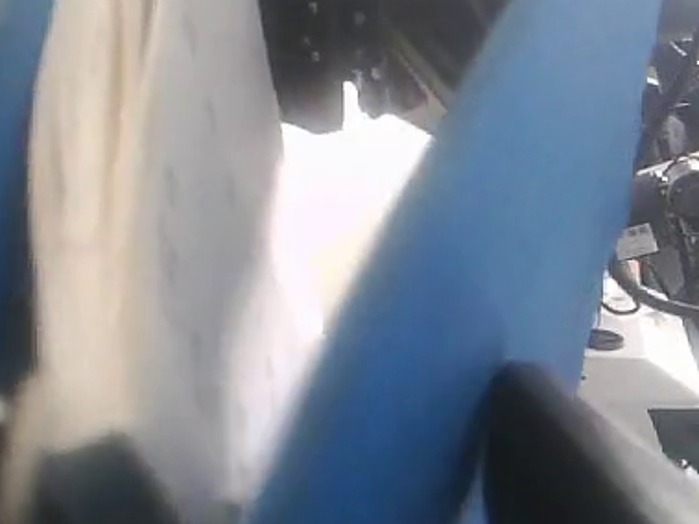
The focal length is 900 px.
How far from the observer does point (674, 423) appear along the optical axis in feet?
4.39

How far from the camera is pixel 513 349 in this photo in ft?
0.40

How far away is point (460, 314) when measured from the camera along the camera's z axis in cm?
10.7

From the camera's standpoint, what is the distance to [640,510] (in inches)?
3.29

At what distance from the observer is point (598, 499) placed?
86 mm

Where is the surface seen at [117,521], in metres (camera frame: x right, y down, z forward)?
(-0.025, 0.028, 0.100)

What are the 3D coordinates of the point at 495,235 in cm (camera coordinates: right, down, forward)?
(1.7, -0.3, 11.0)

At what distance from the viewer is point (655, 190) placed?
1.09m

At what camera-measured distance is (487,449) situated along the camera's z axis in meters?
0.11

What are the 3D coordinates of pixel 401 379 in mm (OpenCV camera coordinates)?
(5, 12, 98)

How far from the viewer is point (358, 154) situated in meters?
0.43

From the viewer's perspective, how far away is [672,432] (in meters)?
1.33
